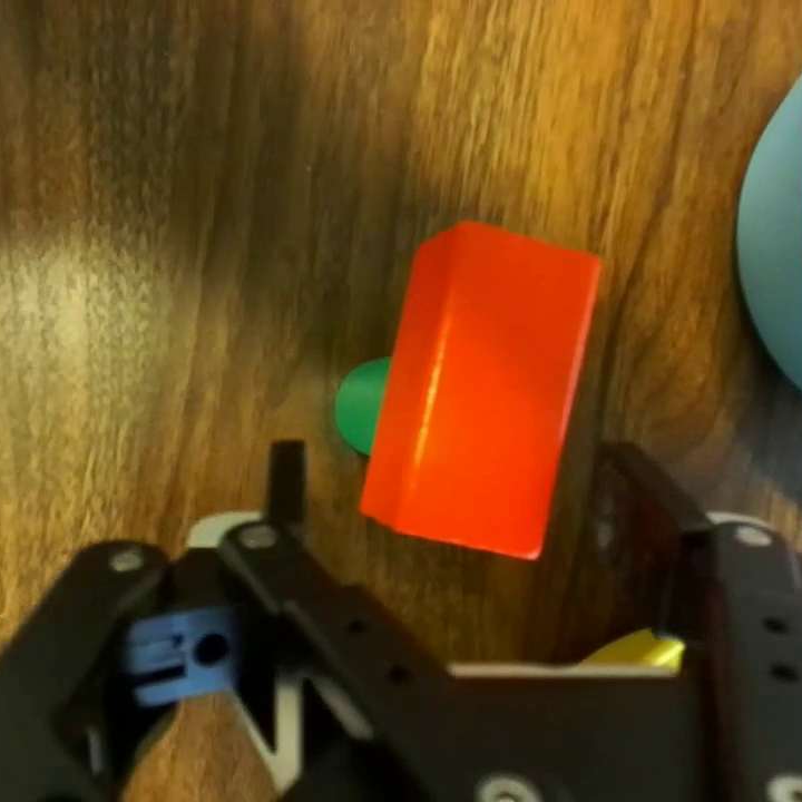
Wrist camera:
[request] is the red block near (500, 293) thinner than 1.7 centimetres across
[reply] No.
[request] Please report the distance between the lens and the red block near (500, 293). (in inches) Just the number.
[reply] 6.1
